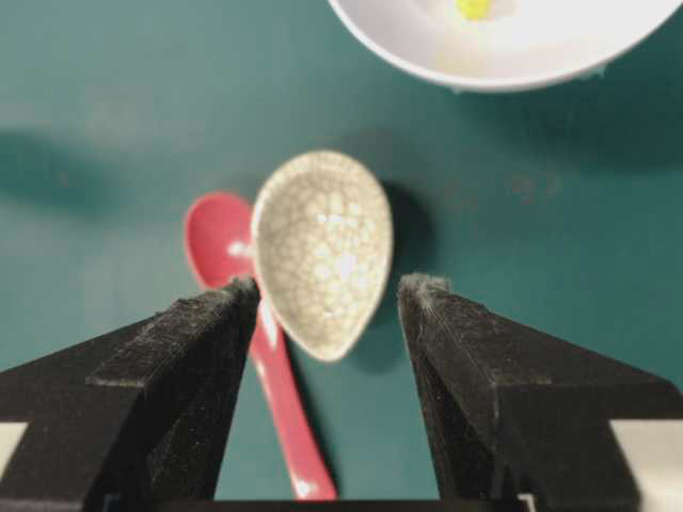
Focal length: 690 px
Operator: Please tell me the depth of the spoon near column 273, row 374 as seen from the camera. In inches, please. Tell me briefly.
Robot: 12.3 inches or so.
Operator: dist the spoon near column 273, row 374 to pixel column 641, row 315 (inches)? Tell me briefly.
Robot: About 6.2 inches apart.
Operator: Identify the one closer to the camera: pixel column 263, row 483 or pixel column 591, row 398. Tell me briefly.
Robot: Looks like pixel column 591, row 398.
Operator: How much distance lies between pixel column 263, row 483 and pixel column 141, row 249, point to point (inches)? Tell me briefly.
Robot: roughly 5.0 inches
